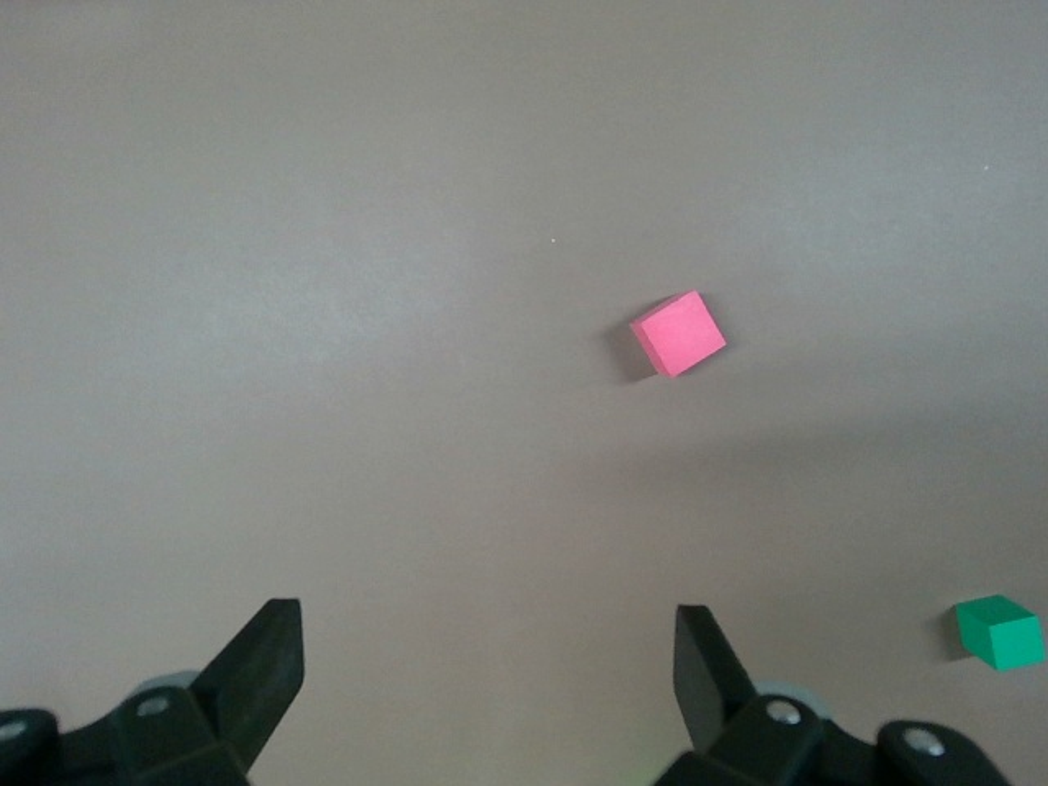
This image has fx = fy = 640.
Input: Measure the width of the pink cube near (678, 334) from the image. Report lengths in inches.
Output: 2.6 inches.
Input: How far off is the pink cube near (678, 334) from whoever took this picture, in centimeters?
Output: 58.2 centimeters.
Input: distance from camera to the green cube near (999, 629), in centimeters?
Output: 62.3 centimeters.
